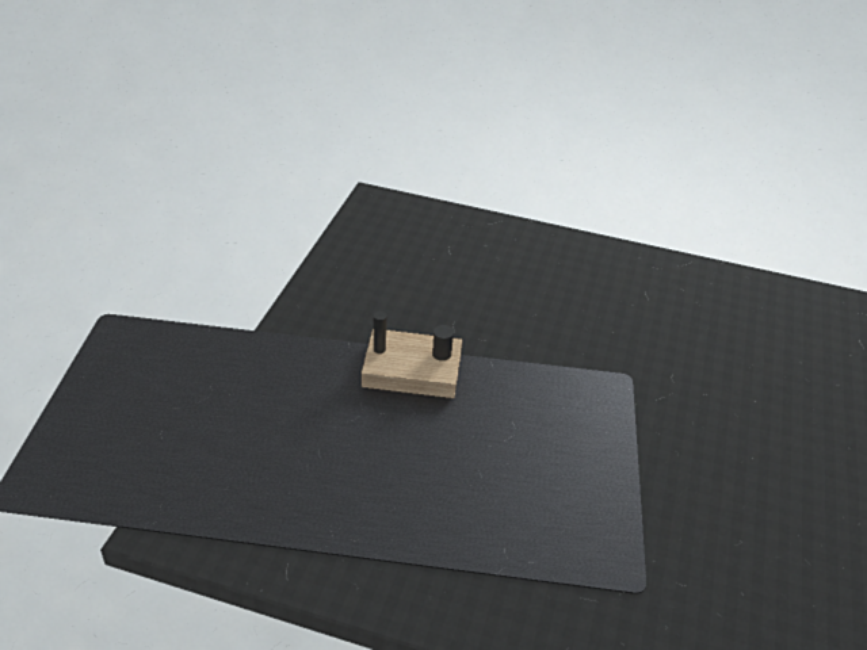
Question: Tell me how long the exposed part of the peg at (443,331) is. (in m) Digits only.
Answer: 0.033

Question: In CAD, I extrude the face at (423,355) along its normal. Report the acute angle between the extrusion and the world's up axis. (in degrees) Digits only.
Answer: 0

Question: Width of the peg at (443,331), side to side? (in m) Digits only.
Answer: 0.022

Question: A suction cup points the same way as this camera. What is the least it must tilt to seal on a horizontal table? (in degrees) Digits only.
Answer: 49

